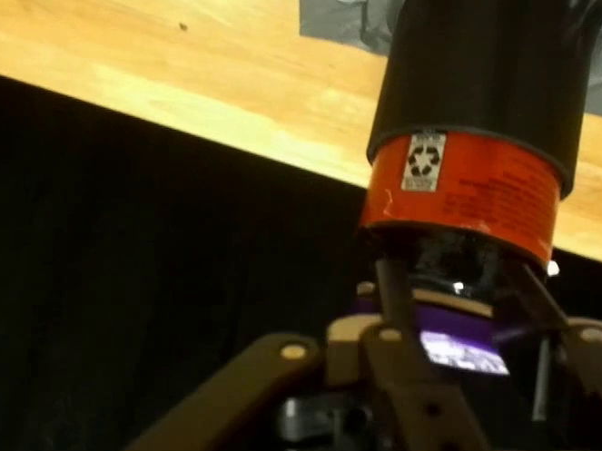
**Is distance camera to the black sleeve located at (493, 56) smaller than 15 centimetres? True or false?**
false

**Please report the distance between the lens and the thin tan strip located at (452, 301). Use centimeters.**
21.6

**Okay, how far behind the spot at (451, 232) does the spot at (277, 145) sit (centimeters)?**
25.9

**What is the depth value of the spot at (227, 412) (centimeters)?**
10.3

**How far does the camera sit from the spot at (433, 36) (centimeters)?**
23.7

